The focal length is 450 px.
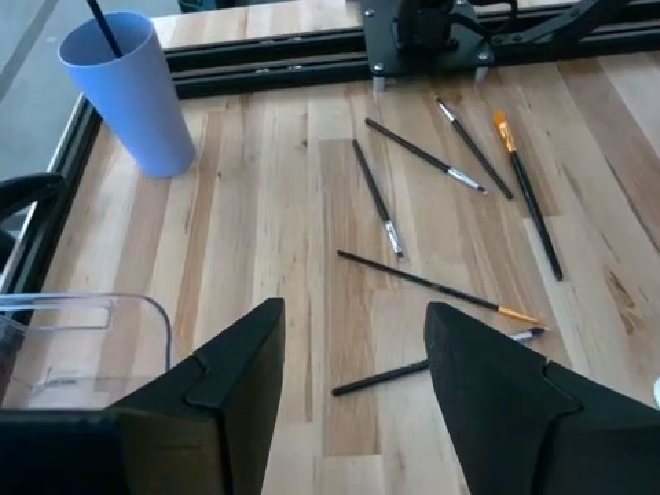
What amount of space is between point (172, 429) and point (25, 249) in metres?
0.417

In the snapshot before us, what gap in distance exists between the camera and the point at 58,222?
406mm

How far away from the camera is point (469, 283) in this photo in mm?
341

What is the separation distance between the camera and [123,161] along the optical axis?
450mm

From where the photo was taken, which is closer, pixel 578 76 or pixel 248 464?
pixel 248 464

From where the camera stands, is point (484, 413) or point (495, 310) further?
point (495, 310)

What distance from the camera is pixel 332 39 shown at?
0.504 m

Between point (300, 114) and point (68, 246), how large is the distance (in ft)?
0.848

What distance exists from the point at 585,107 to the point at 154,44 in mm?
397

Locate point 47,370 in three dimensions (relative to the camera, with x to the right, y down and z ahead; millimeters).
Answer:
(-214, 93, 328)

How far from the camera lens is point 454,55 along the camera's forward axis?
1.516 ft

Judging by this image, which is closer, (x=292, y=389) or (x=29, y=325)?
(x=292, y=389)

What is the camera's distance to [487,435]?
0.076m

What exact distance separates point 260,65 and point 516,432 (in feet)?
1.634

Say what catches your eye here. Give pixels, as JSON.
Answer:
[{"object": "clear plastic bin", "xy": [40, 344]}]

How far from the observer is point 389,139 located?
1.426ft

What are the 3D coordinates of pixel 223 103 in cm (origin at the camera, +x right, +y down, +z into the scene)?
(-11.8, -15.9, 48.9)

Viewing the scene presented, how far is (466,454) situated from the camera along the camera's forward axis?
8.4 cm
